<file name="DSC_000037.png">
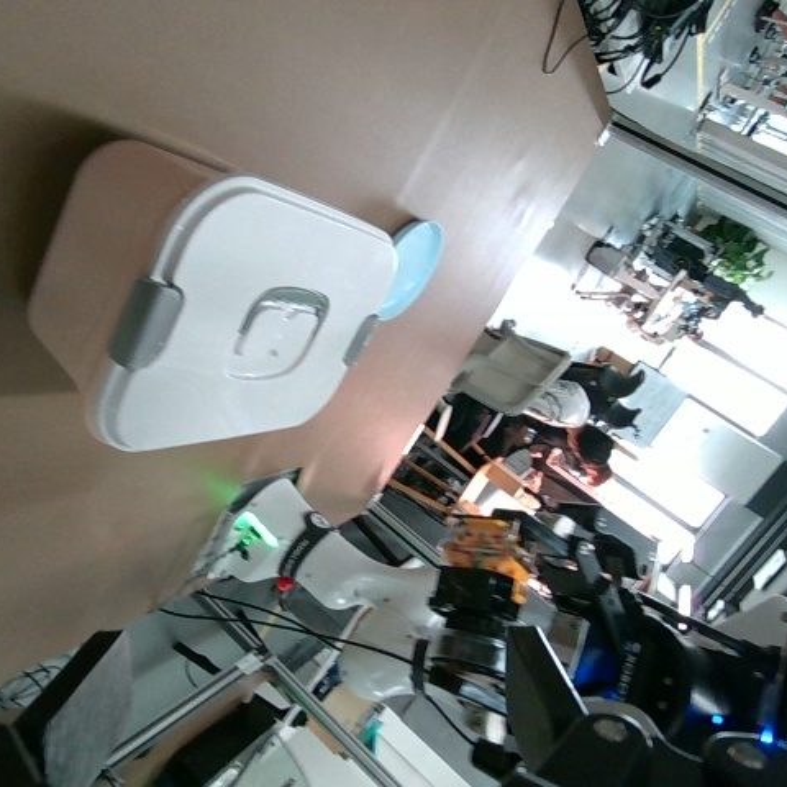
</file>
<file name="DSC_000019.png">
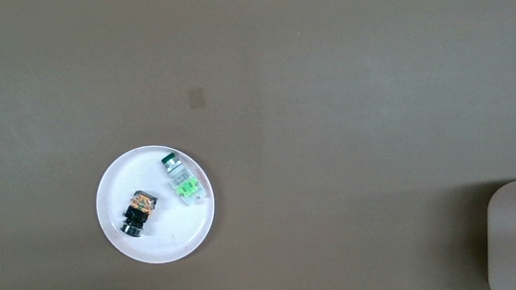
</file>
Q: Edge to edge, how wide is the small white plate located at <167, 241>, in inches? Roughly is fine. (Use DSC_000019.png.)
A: 7 inches
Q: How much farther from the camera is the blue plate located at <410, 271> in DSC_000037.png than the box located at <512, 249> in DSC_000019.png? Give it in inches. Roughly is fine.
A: 22 inches
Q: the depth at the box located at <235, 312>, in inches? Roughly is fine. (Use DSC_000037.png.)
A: 20 inches
